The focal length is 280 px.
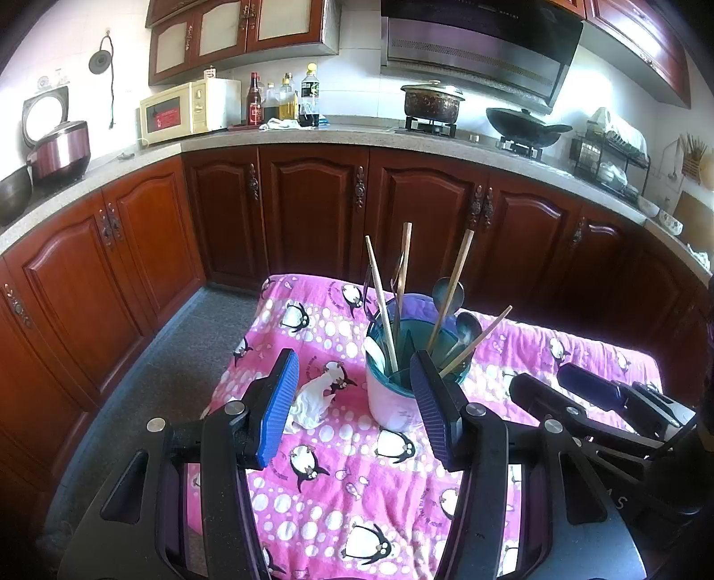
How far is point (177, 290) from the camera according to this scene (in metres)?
1.092

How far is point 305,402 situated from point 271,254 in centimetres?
90.1

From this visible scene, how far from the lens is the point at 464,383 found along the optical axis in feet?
1.259

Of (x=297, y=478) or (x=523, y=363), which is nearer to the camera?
(x=297, y=478)

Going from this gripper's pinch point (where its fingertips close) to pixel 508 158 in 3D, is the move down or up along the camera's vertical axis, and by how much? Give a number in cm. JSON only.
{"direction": "up", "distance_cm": 45.8}

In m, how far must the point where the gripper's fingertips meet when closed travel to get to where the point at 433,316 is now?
0.223

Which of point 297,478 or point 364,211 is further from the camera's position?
point 364,211

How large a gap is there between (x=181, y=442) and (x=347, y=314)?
1.283 feet

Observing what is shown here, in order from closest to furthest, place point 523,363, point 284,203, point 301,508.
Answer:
point 301,508 < point 523,363 < point 284,203

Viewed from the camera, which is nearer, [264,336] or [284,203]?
[264,336]

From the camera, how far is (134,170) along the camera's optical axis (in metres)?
0.677

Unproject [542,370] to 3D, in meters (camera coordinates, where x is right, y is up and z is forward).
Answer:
(0.326, -0.136, 0.378)

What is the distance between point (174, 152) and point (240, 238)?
49.0 centimetres

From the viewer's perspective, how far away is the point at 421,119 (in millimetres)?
909

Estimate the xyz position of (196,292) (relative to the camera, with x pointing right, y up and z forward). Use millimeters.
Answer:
(-797, -1, 1239)

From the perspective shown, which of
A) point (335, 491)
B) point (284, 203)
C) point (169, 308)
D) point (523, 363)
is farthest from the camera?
point (169, 308)

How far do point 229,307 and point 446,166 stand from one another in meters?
1.133

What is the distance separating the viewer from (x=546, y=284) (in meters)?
0.929

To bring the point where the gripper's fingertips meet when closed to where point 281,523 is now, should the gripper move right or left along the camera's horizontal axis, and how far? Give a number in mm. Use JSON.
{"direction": "left", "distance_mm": 78}

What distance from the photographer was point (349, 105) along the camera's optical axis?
116.7 cm

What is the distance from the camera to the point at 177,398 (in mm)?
831

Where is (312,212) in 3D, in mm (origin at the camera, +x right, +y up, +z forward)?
(-150, 293, 977)

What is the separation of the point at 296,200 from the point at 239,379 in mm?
746

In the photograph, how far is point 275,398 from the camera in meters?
0.089

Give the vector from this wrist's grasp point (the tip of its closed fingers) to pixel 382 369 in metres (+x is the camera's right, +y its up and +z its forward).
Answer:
(0.032, -0.050, 0.160)

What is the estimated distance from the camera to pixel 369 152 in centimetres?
80.7

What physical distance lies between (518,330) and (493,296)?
0.680 metres
